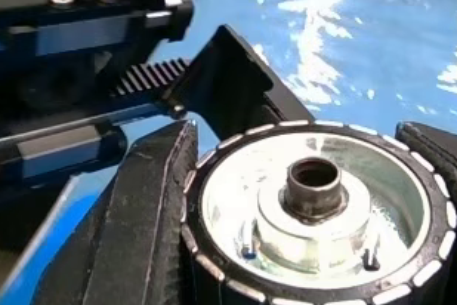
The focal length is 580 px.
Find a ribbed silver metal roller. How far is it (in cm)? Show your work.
Location: (320, 231)
Edges: (191, 256), (444, 281)
Span in pixels = sqrt((444 - 191)**2 + (281 - 256)**2) = 254 px
Real span ~ 3.1 cm
Depth = focal length * real span / span in pixels = 580 * 3.1 / 254 = 7.1 cm
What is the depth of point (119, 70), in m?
0.136
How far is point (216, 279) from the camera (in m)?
0.069
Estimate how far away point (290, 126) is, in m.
0.091
